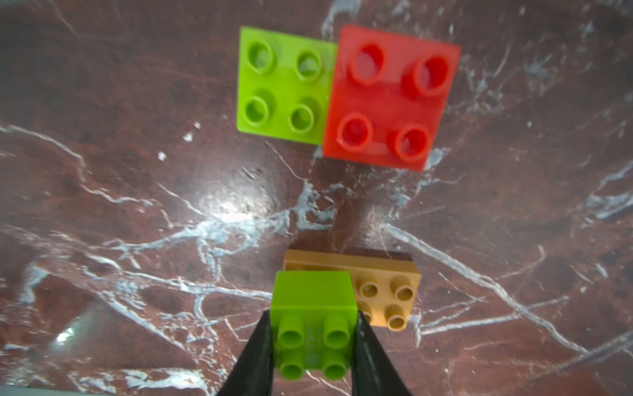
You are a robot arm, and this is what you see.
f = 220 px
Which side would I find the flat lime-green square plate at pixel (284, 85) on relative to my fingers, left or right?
Left
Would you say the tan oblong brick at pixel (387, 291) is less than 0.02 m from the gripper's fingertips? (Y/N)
N
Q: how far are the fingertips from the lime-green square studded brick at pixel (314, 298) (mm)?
Approximately 17 mm
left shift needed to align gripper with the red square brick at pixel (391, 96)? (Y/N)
N
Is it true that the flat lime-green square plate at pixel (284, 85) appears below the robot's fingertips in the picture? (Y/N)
N
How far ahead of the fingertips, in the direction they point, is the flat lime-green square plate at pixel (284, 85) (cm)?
Approximately 2.2 cm
